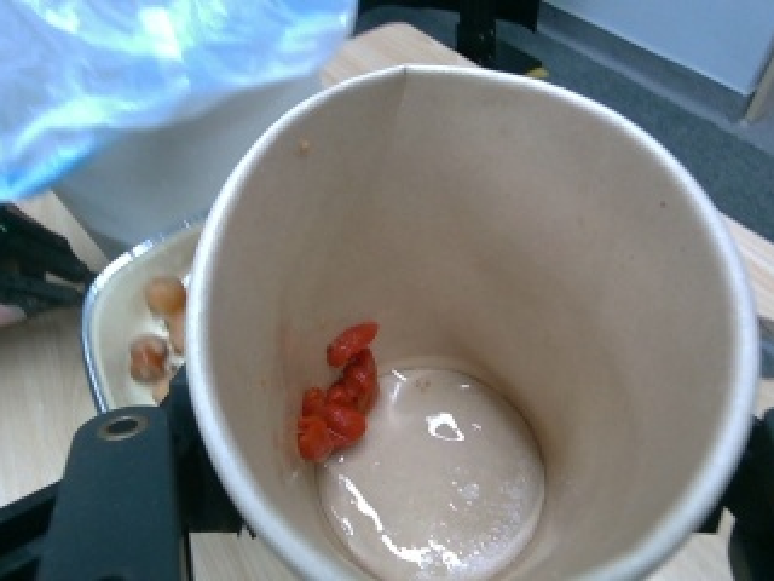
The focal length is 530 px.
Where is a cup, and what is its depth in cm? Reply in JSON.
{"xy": [451, 206], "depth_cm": 12.7}
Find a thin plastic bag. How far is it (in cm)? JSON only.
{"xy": [22, 78], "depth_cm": 22.0}
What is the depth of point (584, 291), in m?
0.114
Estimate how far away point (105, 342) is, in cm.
23.8
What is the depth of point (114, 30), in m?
0.216
